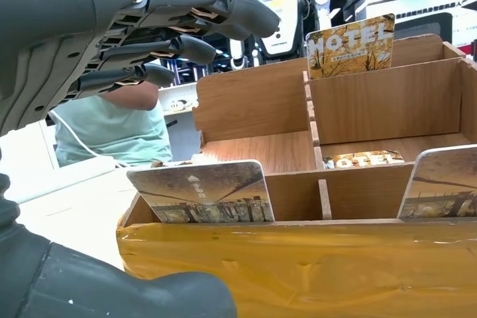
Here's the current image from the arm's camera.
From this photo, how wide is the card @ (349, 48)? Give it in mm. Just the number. 34
